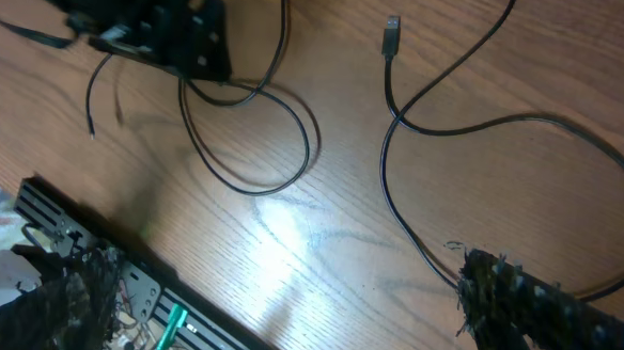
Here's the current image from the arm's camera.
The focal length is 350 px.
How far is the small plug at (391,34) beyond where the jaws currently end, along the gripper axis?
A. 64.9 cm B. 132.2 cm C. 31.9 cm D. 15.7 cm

C. 31.9 cm

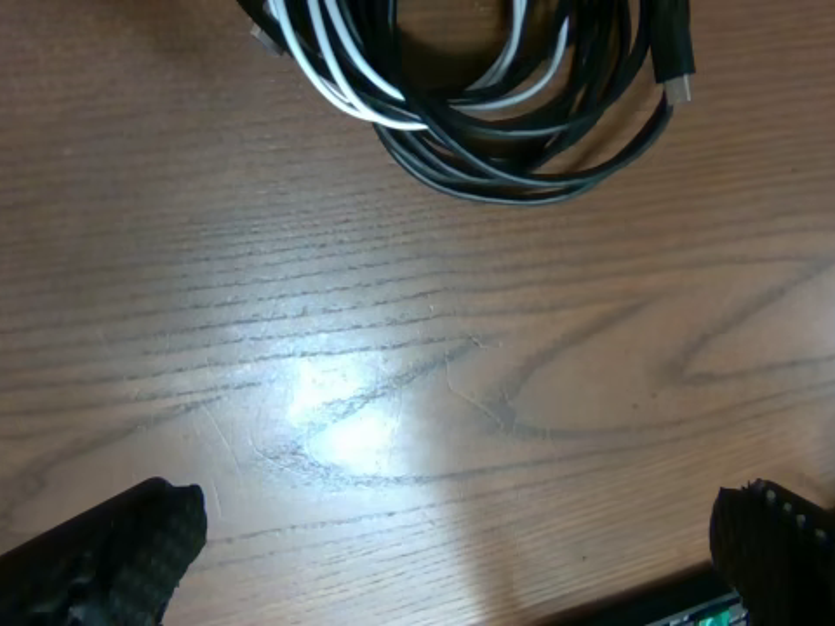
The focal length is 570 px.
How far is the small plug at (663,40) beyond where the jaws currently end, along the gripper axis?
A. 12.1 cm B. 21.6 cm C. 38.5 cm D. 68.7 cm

A. 12.1 cm

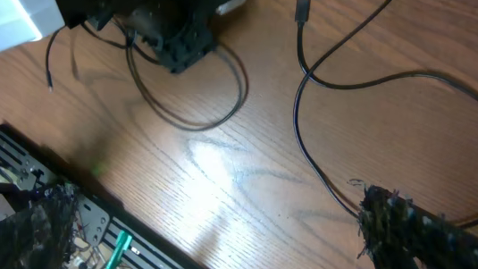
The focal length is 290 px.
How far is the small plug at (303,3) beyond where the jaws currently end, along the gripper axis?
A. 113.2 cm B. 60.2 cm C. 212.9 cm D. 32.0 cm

D. 32.0 cm

